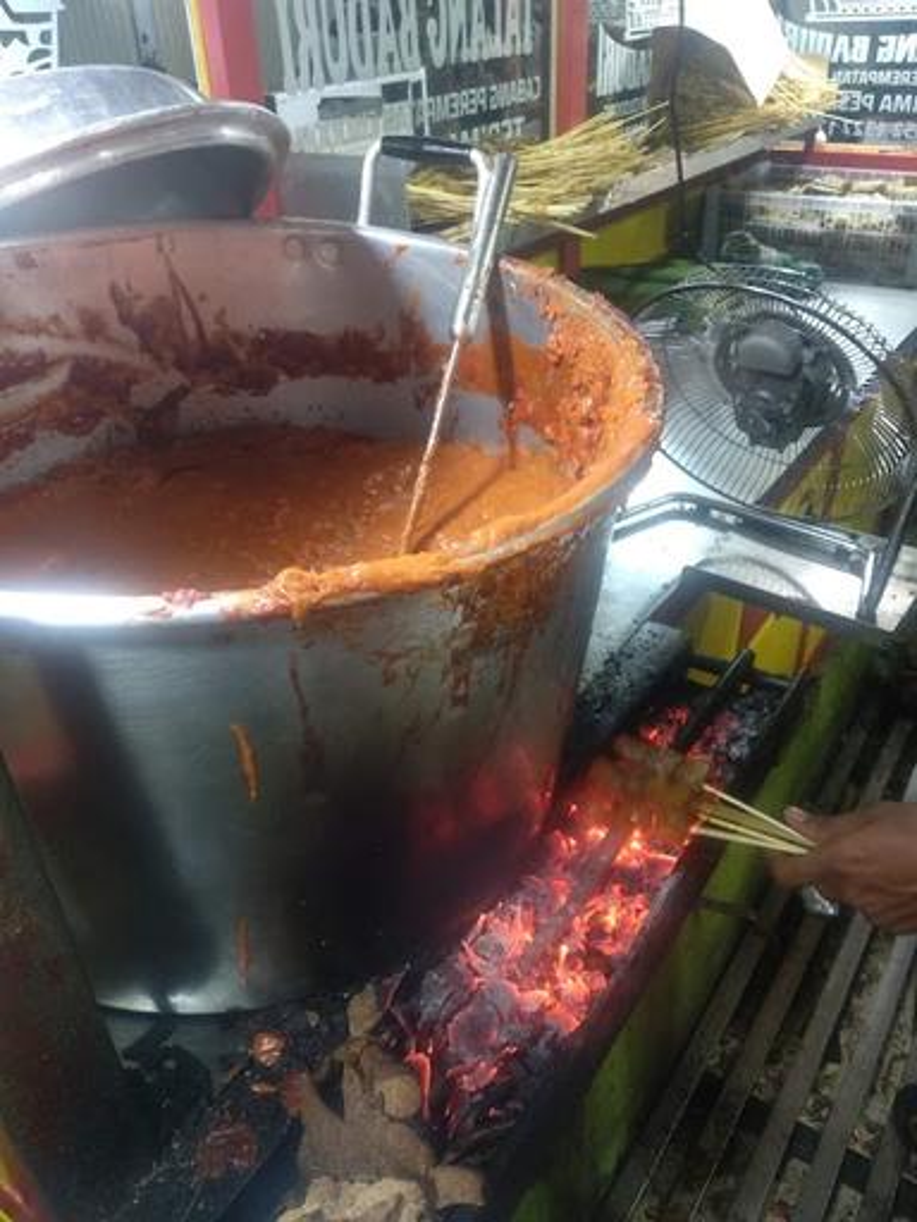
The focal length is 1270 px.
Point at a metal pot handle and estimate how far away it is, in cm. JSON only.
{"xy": [423, 158], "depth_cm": 99.3}
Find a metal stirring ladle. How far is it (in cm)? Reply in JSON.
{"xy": [474, 270], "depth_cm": 88.0}
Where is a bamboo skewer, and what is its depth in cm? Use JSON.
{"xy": [746, 824], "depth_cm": 98.4}
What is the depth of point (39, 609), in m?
0.605
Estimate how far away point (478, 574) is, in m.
0.646
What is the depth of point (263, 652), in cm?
63.6
